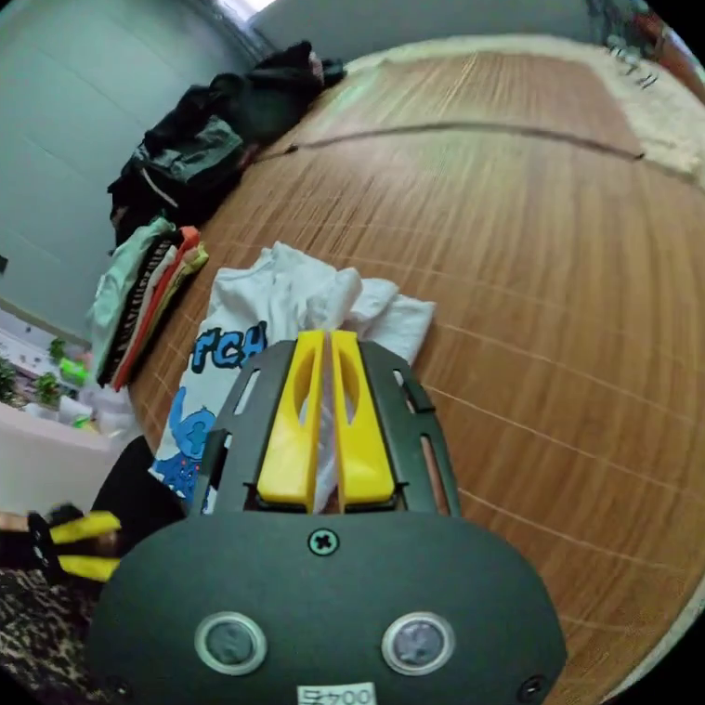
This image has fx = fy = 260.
[request] which is deeper point 552,381 or point 293,144
[reply] point 293,144
[request] Is it more than 0.04 meters from the camera to point 368,444?
[reply] yes
[request] what depth is point 537,253 at
[m] Roughly is fine. Just the number.
[reply] 0.24
[request] Could you estimate how far point 259,281 is from the camera? [m] Roughly is fine. Just the number.
[reply] 0.39
[request] Checking: how far is point 468,318 from my camera right now? [m] Roughly is fine. Just the number.
[reply] 0.25
